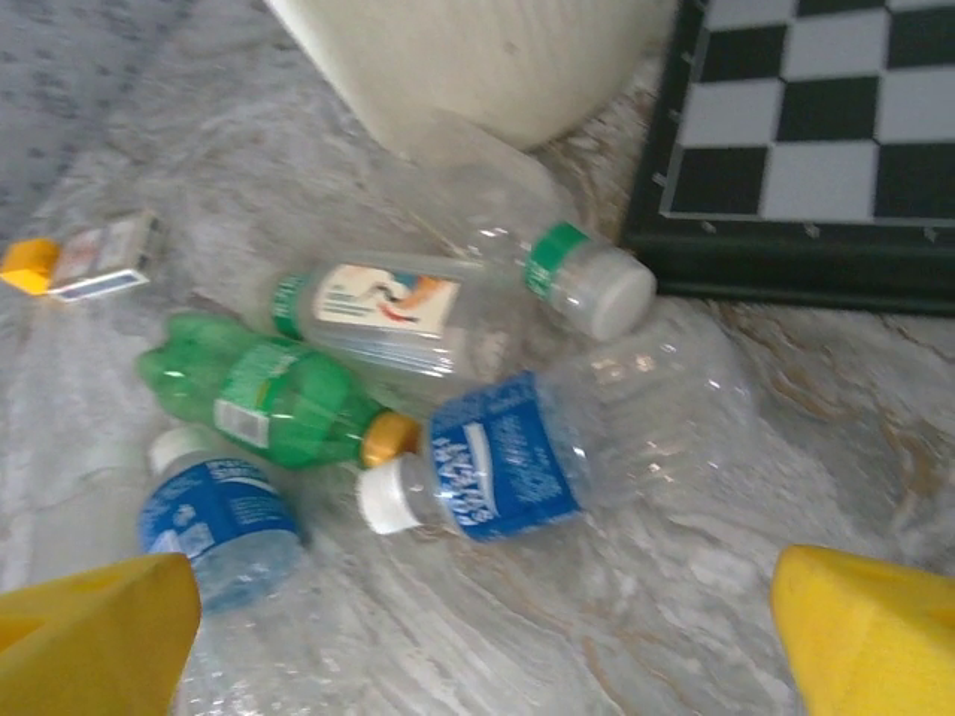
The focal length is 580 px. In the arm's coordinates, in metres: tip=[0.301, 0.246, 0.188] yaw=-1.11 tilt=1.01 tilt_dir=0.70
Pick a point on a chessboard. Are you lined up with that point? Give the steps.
Chessboard: at (821, 136)
Going straight down, the gripper lands at: (635, 646)
Offset right in the picture ≈ 0.114 m
Offset up in the picture ≈ 0.192 m
Picture right, in the arm's axes = (cos(yaw), sin(yaw)) = (cos(-1.11), sin(-1.11)) = (0.445, -0.896)
Picture up, in the arm's axes = (-sin(yaw), cos(yaw)) = (0.896, 0.445)
Move = offset right × picture right + offset up × picture up = 0.114 × (0.445, -0.896) + 0.192 × (0.896, 0.445) = (0.223, -0.017) m
Goal = tip + move = (0.301, 0.246) + (0.223, -0.017) = (0.524, 0.229) m
Distance to move = √(0.223² + (-0.017)²) = 0.224 m
Lined up (within 0.02 m)? 0.224 ≥ 0.02, so no
